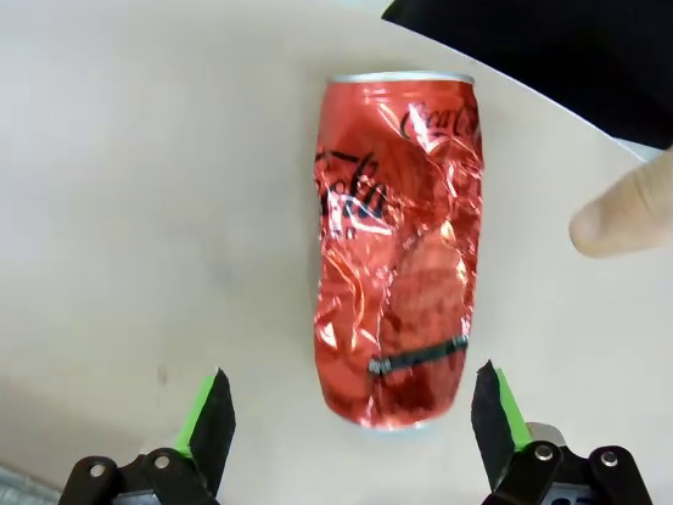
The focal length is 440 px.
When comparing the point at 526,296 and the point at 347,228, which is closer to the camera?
the point at 347,228

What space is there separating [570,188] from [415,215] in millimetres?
101

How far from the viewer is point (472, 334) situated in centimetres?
19.8

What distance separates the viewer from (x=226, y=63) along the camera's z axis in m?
0.157

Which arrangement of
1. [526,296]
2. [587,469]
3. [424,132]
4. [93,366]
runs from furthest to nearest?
[526,296], [93,366], [424,132], [587,469]

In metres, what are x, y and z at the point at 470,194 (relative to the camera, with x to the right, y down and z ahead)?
(0.041, -0.018, 0.131)

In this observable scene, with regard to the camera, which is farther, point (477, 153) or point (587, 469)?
point (477, 153)

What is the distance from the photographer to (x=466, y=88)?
0.126m

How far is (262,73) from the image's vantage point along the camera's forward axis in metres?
0.159

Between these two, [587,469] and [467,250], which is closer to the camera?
[587,469]

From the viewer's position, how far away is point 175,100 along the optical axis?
0.157m

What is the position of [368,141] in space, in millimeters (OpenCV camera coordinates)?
(10, -34, 133)

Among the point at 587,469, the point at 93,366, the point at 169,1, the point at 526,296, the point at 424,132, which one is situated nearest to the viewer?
the point at 587,469

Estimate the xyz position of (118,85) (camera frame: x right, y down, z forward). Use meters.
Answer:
(-0.086, -0.067, 0.152)

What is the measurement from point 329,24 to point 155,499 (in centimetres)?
16.8

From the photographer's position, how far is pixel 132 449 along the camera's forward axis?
0.189 m

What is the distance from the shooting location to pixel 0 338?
0.167 metres

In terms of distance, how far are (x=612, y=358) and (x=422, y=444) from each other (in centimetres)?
12.2

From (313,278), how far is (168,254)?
2.38 inches

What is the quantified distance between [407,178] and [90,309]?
0.467ft

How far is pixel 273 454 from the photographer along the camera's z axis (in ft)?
0.655

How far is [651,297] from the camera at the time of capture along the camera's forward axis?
0.691 ft

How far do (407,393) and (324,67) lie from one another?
12.5cm
